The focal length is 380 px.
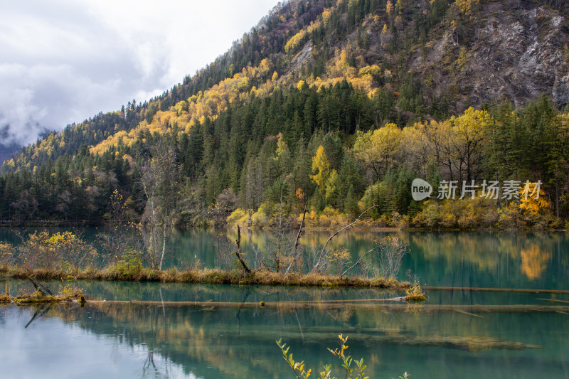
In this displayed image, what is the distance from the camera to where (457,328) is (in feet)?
41.7

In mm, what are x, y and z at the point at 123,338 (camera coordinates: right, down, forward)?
(-5236, 4854, 12195)

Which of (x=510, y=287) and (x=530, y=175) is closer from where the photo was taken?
(x=510, y=287)

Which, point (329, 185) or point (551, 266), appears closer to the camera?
point (551, 266)

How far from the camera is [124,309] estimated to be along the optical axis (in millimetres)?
15516

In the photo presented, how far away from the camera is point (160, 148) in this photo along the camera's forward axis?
23031 millimetres

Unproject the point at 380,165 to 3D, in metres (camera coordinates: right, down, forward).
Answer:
(17.88, -4.49, 69.62)

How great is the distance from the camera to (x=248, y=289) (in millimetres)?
19203

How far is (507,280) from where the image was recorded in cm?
2164

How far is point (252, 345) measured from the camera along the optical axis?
11.5m

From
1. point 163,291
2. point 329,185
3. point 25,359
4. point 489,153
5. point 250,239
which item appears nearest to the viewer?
point 25,359

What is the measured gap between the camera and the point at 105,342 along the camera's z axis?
464 inches

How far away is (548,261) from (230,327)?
2584 centimetres

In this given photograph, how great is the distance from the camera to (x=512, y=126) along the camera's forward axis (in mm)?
55594

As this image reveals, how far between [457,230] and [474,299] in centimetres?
4286

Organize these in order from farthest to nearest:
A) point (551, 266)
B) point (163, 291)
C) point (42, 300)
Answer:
point (551, 266) → point (163, 291) → point (42, 300)

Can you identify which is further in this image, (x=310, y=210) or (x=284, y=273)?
(x=310, y=210)

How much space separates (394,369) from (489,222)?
172 feet

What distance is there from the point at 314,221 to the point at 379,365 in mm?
55607

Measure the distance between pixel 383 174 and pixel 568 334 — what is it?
57916mm

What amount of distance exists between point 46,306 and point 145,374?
27.5 ft

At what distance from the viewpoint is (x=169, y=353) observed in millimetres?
11031

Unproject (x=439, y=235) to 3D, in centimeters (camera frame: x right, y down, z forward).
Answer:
(2088, 615, 5066)
